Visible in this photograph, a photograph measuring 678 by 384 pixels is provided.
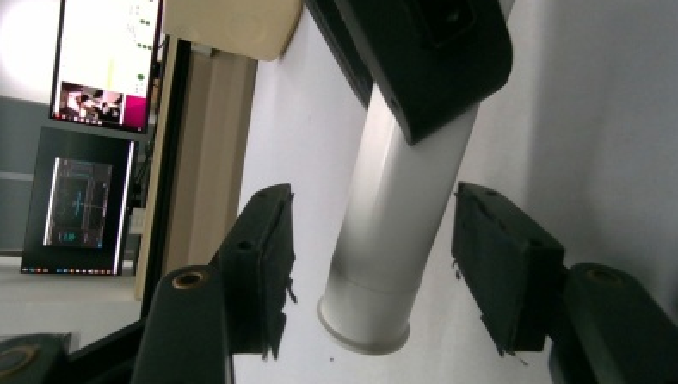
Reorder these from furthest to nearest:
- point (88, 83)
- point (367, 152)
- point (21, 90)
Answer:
point (21, 90) > point (88, 83) > point (367, 152)

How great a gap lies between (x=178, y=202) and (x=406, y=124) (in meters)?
1.470

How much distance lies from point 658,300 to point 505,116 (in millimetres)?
64

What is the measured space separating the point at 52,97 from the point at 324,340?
5.922 feet

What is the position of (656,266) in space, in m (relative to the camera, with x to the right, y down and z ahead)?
(0.068, 0.016, 0.080)

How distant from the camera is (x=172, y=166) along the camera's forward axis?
1079 millimetres

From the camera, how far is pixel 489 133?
0.125m

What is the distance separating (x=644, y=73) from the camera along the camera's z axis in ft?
0.282

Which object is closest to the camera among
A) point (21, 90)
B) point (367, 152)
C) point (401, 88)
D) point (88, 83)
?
point (401, 88)

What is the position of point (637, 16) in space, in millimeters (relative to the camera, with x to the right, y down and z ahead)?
(71, -42, 89)

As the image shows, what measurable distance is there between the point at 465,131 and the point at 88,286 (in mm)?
1738

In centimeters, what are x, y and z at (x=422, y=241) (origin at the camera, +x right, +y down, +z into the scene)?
(2.0, 1.2, 8.9)

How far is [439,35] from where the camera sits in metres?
0.064

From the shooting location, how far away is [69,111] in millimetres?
1541

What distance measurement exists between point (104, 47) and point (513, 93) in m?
1.866

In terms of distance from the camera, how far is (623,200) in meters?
0.087

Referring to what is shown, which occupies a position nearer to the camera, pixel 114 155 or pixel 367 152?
pixel 367 152

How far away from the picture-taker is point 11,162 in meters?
1.624

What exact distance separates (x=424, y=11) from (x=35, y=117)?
2.124 m

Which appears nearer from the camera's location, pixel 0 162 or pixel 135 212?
pixel 135 212

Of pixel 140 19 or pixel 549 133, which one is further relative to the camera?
pixel 140 19

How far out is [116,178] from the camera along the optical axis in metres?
1.646

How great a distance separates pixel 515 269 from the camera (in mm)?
69
